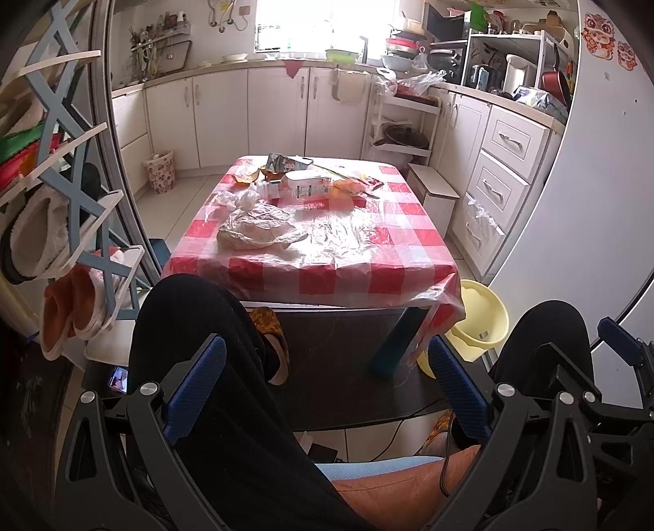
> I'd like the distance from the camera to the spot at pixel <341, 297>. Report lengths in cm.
Roughly 40.6cm.
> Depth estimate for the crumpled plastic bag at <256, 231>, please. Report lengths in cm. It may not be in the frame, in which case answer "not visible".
41.3cm, roughly.
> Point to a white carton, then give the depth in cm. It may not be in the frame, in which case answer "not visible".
<309, 184>, 51.4cm
